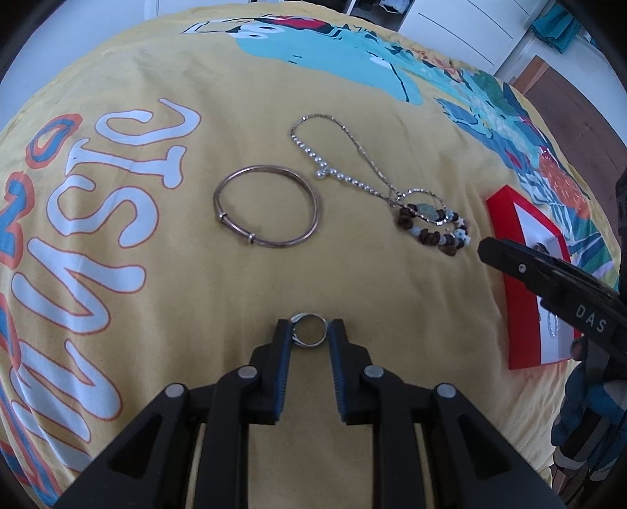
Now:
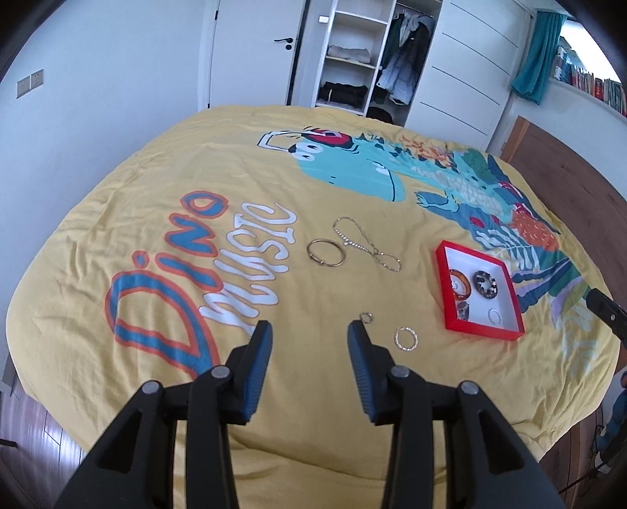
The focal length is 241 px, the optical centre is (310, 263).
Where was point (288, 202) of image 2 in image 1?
[193, 95]
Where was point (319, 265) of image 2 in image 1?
[243, 247]
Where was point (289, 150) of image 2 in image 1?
[228, 31]
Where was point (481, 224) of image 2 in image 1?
[518, 164]
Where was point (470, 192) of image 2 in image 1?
[494, 117]
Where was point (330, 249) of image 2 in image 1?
[280, 193]
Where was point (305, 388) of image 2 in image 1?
out of view
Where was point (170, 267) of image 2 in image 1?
out of view
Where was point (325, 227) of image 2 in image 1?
[269, 136]
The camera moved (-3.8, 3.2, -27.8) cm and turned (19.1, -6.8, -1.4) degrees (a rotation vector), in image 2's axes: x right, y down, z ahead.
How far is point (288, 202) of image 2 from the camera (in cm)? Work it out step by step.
Same point in image 1: (193, 95)
Lens distortion: too large to triangulate
Estimated depth ≈ 50.0 cm
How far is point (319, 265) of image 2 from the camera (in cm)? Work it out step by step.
Same point in image 1: (243, 247)
Lens distortion: small
Corrected for the turn = (243, 247) rotated by (-19.1, 6.8, 1.4) degrees = (271, 327)
Shift in y = 327 - 265 = 62 px
Pixels from centre = 327 - 263 = 64 px
Depth = (focal length × move down - pixels from centre × move ahead) / shift = (241 × 3.2 - 64 × (-27.8)) / 62 = (771.2 - (-1779.2)) / 62 = 2550.4 / 62 = 41.1 cm
